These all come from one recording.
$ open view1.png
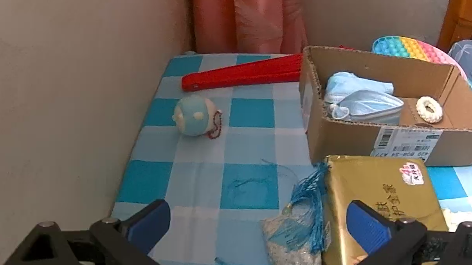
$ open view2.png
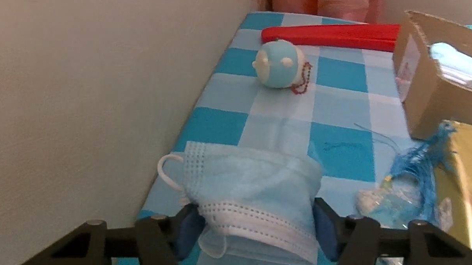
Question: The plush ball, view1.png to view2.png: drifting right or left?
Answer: right

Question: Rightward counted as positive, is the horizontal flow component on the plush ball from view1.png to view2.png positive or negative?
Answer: positive

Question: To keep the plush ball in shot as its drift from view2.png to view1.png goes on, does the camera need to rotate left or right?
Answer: left

